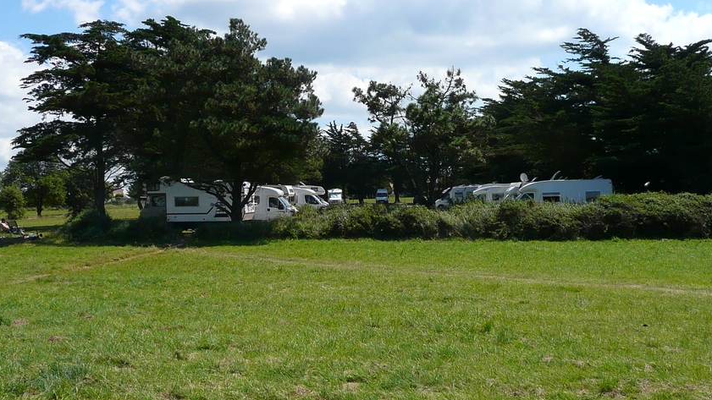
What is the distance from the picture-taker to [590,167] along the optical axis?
123 ft

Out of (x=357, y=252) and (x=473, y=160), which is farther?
(x=473, y=160)

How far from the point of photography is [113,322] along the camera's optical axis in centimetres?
808

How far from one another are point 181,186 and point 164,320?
23.3 metres

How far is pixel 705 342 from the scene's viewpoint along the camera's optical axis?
21.6 feet

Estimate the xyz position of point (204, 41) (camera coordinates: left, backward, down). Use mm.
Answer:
(6544, -25461, -6882)

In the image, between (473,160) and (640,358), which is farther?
(473,160)

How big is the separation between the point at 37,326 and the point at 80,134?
27745 mm

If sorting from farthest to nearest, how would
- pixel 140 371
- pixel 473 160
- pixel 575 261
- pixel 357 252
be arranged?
1. pixel 473 160
2. pixel 357 252
3. pixel 575 261
4. pixel 140 371

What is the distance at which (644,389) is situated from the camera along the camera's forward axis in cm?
507

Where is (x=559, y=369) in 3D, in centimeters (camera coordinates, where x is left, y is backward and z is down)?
(-193, -564, 161)

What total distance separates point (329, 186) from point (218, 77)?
116 ft

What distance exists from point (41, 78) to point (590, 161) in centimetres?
3239

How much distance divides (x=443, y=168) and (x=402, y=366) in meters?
24.3

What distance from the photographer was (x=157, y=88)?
25.1 metres

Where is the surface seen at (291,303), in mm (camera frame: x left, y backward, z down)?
(1051, -9783, 1684)

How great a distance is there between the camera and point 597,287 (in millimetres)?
11041

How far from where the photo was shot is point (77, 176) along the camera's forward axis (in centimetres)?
4362

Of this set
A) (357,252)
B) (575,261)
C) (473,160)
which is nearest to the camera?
(575,261)

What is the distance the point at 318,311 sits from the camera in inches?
352

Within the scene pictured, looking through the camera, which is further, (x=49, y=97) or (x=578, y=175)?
(x=578, y=175)

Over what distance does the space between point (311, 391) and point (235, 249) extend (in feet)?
54.7

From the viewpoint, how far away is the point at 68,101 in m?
30.9
